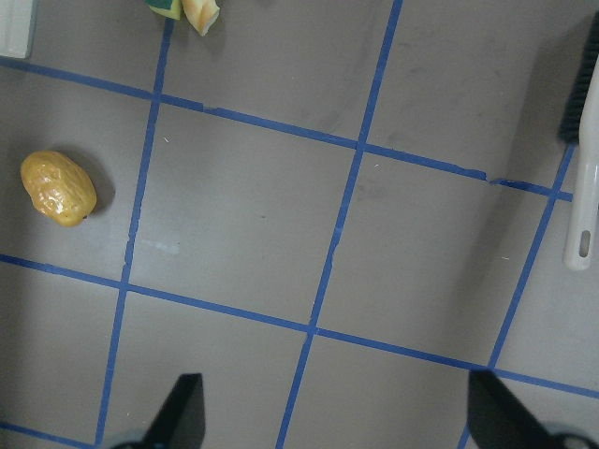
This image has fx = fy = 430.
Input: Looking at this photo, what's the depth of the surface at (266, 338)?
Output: The depth of the surface at (266, 338) is 21.9 in.
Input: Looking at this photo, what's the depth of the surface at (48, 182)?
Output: The depth of the surface at (48, 182) is 18.6 in.
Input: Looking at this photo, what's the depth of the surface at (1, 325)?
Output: The depth of the surface at (1, 325) is 22.1 in.
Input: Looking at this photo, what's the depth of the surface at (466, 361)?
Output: The depth of the surface at (466, 361) is 21.9 in.
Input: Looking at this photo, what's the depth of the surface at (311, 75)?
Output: The depth of the surface at (311, 75) is 19.4 in.
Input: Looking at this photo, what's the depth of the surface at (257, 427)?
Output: The depth of the surface at (257, 427) is 22.9 in.
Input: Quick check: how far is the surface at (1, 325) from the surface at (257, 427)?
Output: distance from the surface at (1, 325) to the surface at (257, 427) is roughly 14.2 in
